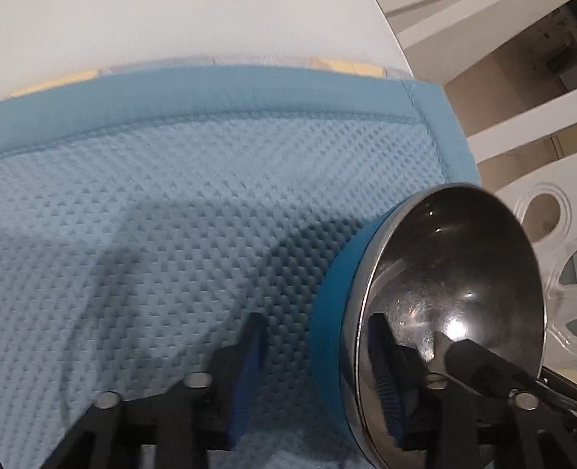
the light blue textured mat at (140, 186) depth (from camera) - 117 millimeters
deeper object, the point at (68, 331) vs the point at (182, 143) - The point at (182, 143)
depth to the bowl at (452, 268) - 131 millimeters
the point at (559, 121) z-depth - 155 millimeters
